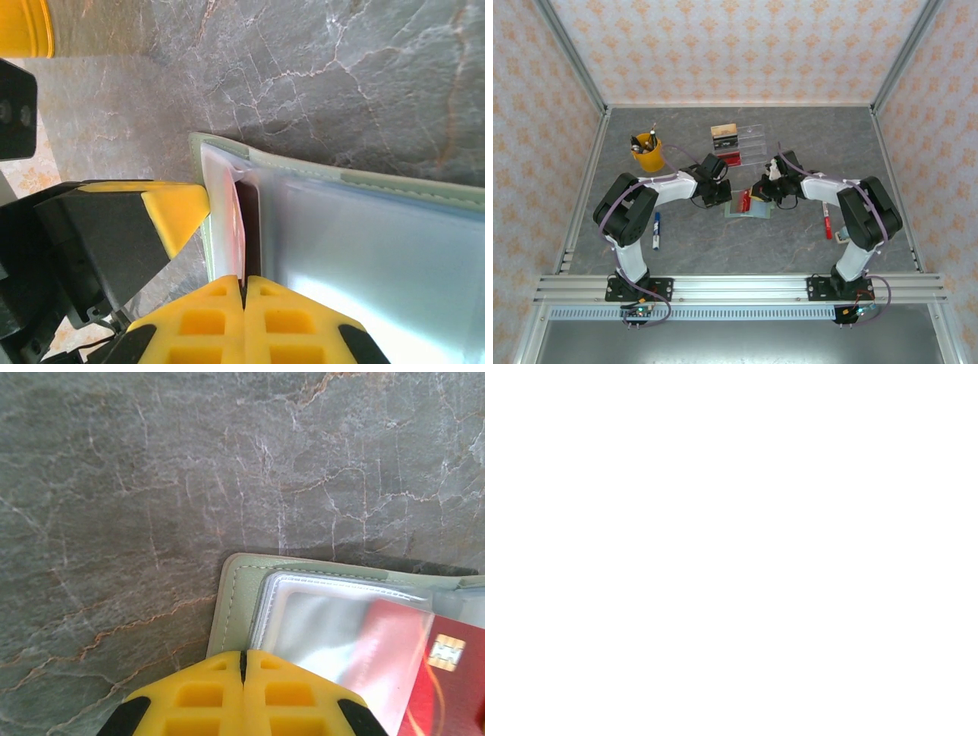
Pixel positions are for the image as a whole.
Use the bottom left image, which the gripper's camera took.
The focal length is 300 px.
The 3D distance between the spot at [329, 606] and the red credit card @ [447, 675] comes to 0.048 m.
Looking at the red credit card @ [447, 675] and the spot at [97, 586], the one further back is the red credit card @ [447, 675].
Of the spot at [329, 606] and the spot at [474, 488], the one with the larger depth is the spot at [474, 488].
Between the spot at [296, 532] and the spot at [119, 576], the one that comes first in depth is the spot at [119, 576].
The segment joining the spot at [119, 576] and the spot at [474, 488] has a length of 0.147 m.
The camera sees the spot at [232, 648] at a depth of 0.090 m.
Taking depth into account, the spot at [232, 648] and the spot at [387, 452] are 0.081 m apart.
